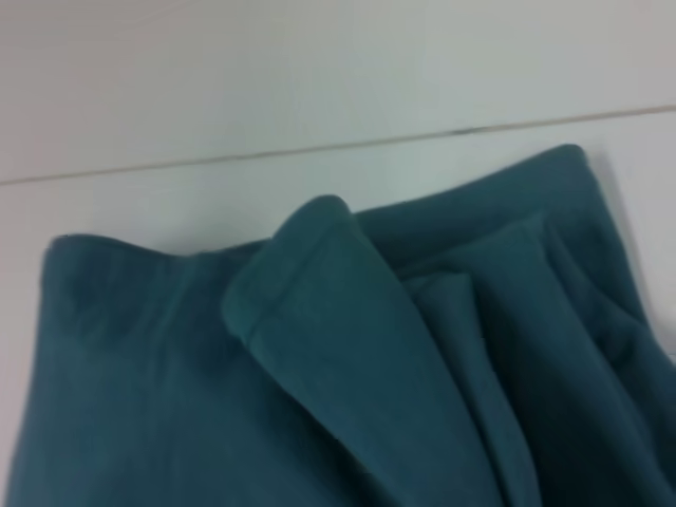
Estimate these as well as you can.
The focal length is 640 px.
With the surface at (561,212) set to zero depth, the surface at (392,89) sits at 68 millimeters.
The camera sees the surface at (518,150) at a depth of 291 millimeters.
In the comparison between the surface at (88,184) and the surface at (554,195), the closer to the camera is the surface at (554,195).
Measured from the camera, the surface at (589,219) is 263 millimeters away.
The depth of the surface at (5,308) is 357 millimeters.
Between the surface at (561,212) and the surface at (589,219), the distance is 12 millimeters.
